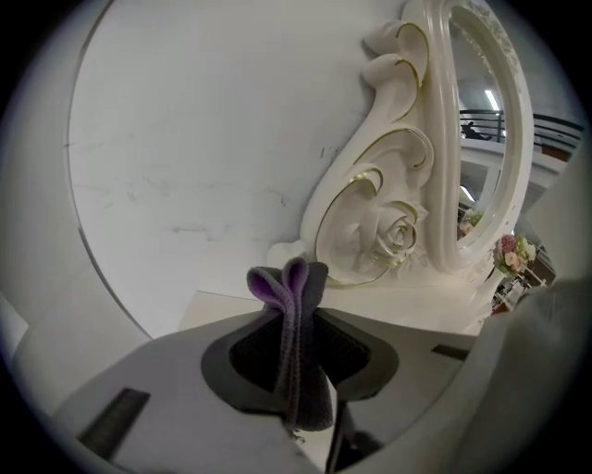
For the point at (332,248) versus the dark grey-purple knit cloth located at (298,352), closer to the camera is the dark grey-purple knit cloth located at (298,352).
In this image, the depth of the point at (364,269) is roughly 157mm.
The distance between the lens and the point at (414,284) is 205mm.
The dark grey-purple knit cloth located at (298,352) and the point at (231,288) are 160mm apart.
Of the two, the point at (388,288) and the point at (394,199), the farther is the point at (388,288).
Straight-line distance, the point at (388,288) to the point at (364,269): 85mm.
